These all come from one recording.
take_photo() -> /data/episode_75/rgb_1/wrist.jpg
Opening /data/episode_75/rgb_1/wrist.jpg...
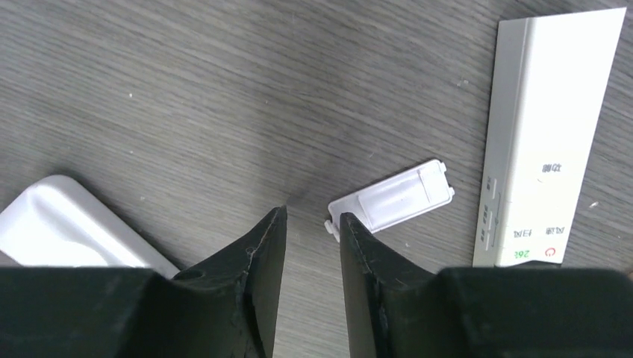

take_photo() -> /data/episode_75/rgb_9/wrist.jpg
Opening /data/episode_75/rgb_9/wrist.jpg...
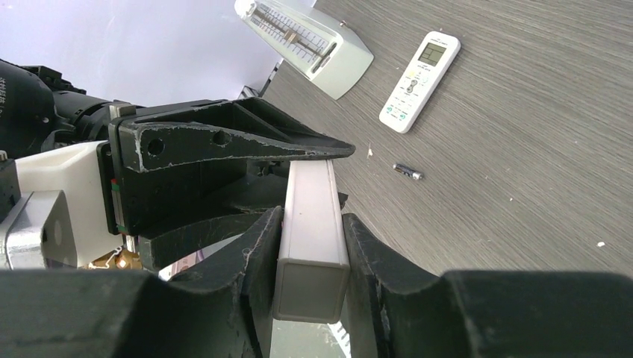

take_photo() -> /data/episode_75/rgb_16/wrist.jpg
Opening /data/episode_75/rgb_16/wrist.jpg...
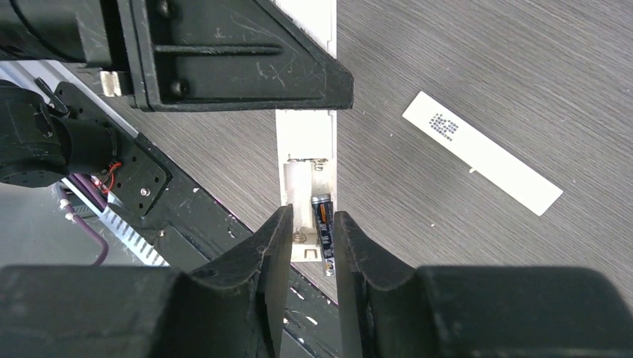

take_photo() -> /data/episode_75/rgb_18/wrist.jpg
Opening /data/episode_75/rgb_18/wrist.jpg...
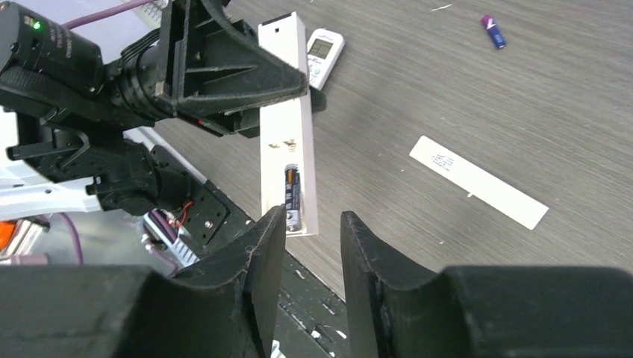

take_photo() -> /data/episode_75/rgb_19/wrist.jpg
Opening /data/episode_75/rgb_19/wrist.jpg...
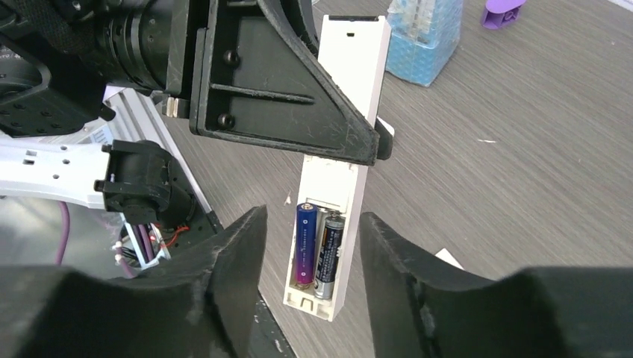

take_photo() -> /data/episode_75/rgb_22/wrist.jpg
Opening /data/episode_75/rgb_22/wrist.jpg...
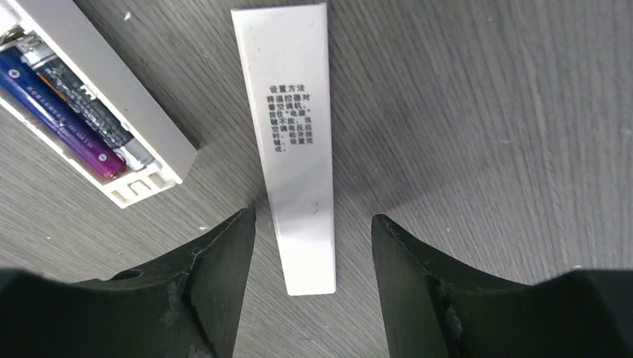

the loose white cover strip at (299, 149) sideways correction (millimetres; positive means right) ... -4
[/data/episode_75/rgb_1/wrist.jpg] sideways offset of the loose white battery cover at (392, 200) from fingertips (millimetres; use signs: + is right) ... +38
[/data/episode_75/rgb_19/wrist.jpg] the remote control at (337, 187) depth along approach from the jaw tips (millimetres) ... 14
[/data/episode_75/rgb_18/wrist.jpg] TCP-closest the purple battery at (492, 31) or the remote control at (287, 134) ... remote control
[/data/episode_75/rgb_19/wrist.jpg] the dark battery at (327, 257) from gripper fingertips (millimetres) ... 25
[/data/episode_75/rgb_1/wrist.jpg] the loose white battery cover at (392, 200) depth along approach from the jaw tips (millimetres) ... 8
